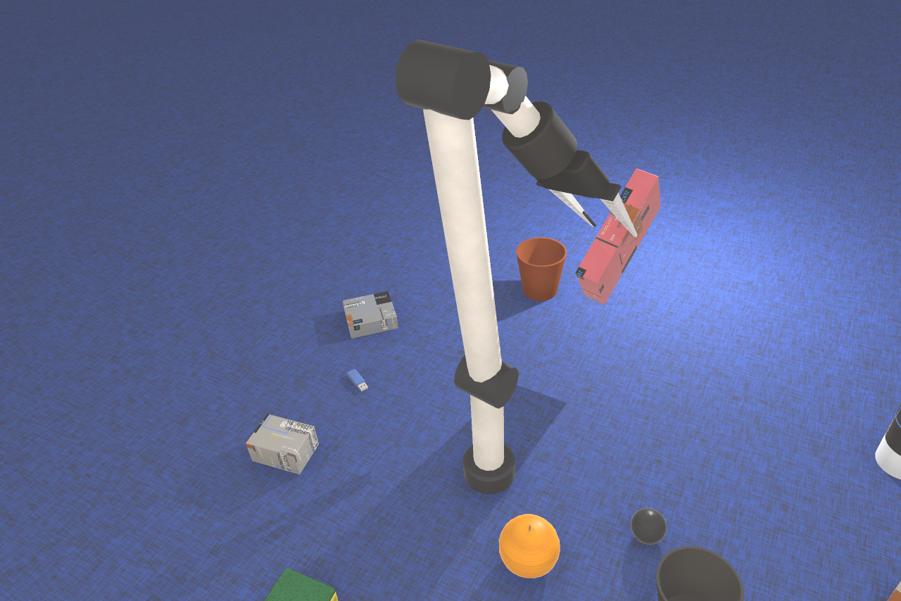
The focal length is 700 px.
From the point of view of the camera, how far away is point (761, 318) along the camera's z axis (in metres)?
1.171

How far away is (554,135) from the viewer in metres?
0.835

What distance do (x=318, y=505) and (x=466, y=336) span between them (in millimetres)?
348

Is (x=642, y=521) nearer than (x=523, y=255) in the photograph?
Yes

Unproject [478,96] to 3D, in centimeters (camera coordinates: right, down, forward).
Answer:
(2.2, -16.5, 56.5)

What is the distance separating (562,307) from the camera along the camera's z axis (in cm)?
122.0

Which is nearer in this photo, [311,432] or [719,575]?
[719,575]

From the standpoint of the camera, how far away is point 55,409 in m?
1.097

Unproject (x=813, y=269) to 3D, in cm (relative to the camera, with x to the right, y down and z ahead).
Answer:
(65.5, -5.5, 126.4)

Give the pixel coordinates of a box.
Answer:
(282, 443)

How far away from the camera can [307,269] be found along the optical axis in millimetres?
1350

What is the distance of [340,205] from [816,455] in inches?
40.25

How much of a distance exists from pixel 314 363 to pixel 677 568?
63.0 cm

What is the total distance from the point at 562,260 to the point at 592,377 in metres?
0.214

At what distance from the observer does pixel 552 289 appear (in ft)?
4.015

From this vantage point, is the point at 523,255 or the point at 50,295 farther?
the point at 50,295

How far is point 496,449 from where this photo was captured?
897mm

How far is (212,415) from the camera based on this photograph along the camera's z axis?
107.0cm
